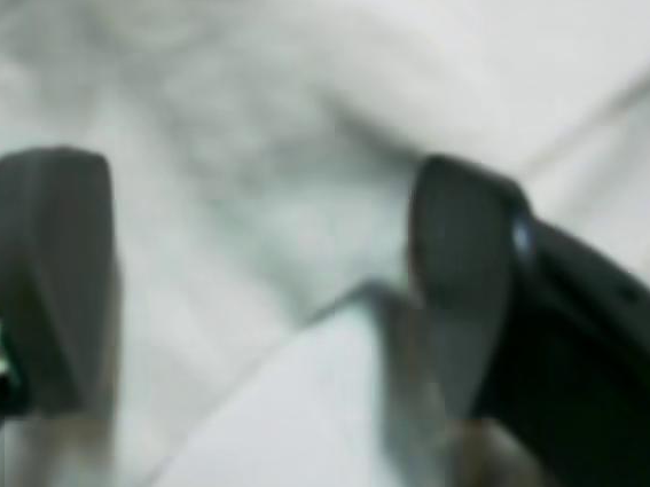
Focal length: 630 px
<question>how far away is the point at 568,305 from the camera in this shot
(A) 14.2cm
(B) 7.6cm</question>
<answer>(B) 7.6cm</answer>
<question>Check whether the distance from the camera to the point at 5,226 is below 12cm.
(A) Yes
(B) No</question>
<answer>(A) Yes</answer>
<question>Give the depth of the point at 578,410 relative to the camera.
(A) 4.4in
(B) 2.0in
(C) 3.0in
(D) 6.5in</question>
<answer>(C) 3.0in</answer>
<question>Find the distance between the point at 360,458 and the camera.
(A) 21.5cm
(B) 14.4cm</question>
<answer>(B) 14.4cm</answer>
